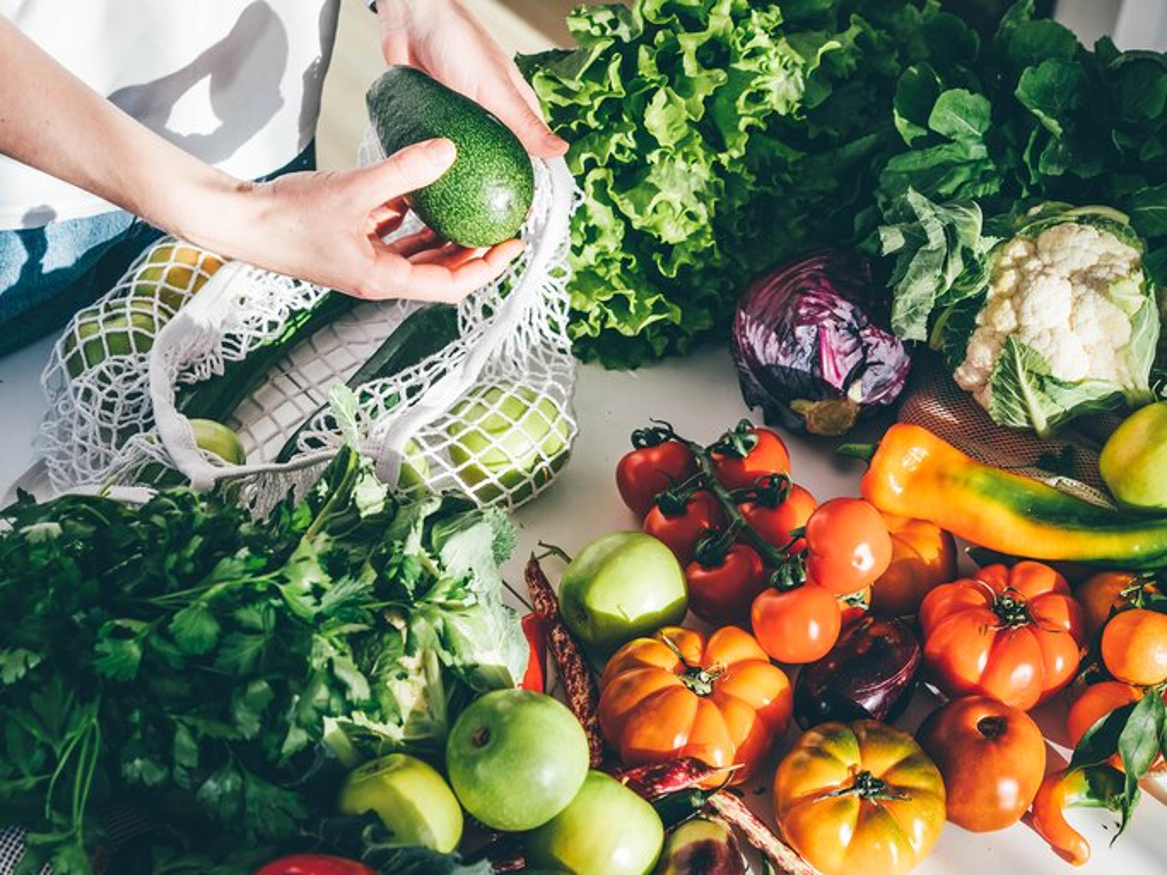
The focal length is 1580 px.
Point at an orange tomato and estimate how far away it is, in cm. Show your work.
Location: (694, 699)
Edges: (600, 696), (791, 703)
Apparent size = sqrt((791 - 600)^2 + (703 - 696)^2) = 191 px
True size: about 10.1 cm
Depth = focal length * true size / apparent size = 1580 * 10.1 / 191 = 83.5 cm
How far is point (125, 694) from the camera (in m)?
0.713
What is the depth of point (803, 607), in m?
0.847
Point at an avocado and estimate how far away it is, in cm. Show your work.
Location: (475, 168)
Edges: (387, 70), (516, 233)
Apparent size = sqrt((516 - 387)^2 + (233 - 70)^2) = 208 px
True size: about 11.7 cm
Depth = focal length * true size / apparent size = 1580 * 11.7 / 208 = 88.9 cm
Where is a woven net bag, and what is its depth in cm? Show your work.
Location: (400, 414)
Edges: (46, 388), (569, 358)
Apparent size = sqrt((569 - 46)^2 + (388 - 358)^2) = 524 px
True size: about 31.3 cm
Depth = focal length * true size / apparent size = 1580 * 31.3 / 524 = 94.4 cm
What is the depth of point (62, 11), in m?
0.905
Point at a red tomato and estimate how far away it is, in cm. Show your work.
Location: (1003, 634)
Edges: (925, 640), (1084, 629)
Apparent size = sqrt((1084 - 925)^2 + (640 - 629)^2) = 159 px
True size: about 8.7 cm
Depth = focal length * true size / apparent size = 1580 * 8.7 / 159 = 86.5 cm
